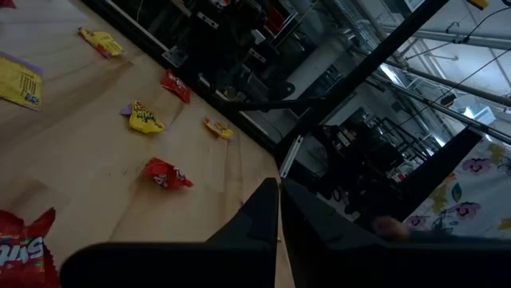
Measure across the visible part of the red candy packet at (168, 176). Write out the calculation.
True size ≈ 3.0 cm
Opposite edges: (163, 187), (173, 167)
Size in the image = √((173 − 163)² + (187 − 167)²) = 22 px
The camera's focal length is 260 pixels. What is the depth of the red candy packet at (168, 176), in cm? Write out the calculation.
Depth = focal length × true size / size in the image = 260 × 3.0 / 22 = 35.5 cm
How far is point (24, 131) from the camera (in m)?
0.261
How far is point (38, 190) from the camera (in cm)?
23.0
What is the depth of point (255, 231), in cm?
6.2
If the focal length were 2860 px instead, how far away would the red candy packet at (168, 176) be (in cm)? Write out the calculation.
Depth = focal length × true size / size in the image = 2860 × 3.0 / 22 = 390.0 cm
